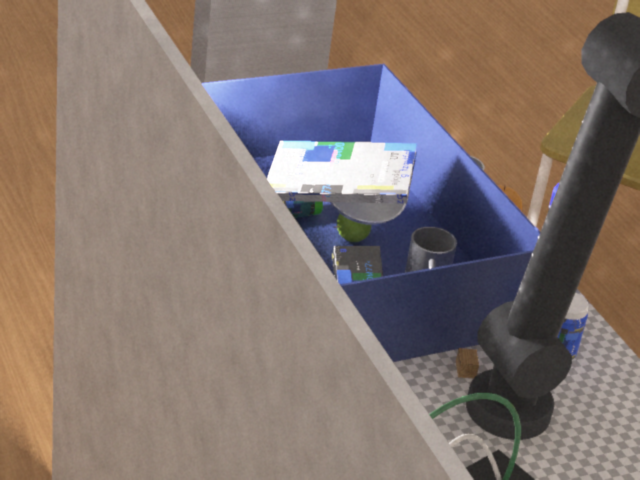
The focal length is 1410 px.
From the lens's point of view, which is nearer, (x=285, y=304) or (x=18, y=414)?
(x=285, y=304)

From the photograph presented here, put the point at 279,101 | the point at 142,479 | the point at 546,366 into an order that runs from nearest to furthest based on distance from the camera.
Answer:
the point at 546,366
the point at 142,479
the point at 279,101

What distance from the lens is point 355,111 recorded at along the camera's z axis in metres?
2.638

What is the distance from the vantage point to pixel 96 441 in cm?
256.4

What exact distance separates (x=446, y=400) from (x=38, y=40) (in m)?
2.884

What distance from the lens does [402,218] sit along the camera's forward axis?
2.496 metres

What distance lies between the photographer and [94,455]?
2.595 metres

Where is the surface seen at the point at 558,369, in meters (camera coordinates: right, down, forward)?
(0.339, 0.184, 2.011)

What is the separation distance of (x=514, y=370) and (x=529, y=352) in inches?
1.33

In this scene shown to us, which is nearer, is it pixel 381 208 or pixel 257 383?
pixel 257 383

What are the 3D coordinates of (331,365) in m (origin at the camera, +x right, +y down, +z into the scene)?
(0.012, 0.133, 1.495)

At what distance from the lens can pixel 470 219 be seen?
7.849 ft

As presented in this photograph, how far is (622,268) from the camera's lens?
3940mm

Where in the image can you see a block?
[467, 363]

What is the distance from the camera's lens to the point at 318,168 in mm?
2340

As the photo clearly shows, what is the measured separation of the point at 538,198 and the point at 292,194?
1452 mm

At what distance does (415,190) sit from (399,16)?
2630mm

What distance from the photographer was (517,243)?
226.6 cm
